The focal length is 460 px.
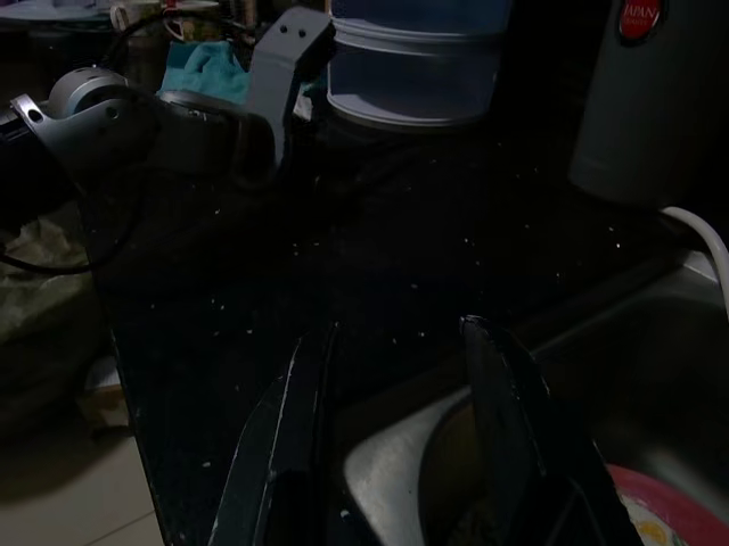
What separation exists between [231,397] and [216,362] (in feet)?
0.086

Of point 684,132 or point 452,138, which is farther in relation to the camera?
point 452,138

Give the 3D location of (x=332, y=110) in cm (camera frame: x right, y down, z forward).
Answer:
(-4.1, -19.6, 59.7)

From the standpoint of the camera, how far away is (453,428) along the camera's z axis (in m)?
0.248

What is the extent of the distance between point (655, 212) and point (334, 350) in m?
0.411

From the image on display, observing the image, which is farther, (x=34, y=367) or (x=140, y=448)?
(x=34, y=367)

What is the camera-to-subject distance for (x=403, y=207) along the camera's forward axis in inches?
15.51

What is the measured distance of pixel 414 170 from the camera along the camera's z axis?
460 mm

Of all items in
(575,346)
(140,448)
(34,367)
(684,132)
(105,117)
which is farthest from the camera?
(34,367)

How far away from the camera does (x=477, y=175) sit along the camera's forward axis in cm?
45.7

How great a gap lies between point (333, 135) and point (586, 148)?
0.869ft

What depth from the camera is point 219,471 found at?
0.197m

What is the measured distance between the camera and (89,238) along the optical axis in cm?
33.8

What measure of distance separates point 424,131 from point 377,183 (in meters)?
0.153

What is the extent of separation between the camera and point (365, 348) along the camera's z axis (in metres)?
0.257

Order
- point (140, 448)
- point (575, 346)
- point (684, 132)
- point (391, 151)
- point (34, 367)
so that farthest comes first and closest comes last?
point (34, 367)
point (391, 151)
point (684, 132)
point (575, 346)
point (140, 448)

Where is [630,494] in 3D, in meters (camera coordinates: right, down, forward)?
(0.200, 0.175, 0.340)

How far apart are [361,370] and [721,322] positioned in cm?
30.3

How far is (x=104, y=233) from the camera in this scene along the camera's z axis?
34.4cm

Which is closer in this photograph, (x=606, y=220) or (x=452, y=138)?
(x=606, y=220)

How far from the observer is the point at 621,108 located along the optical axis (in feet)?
1.245

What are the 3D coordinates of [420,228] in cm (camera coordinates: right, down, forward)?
(4.6, -2.7, 36.9)

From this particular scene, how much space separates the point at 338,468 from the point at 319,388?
0.154 m
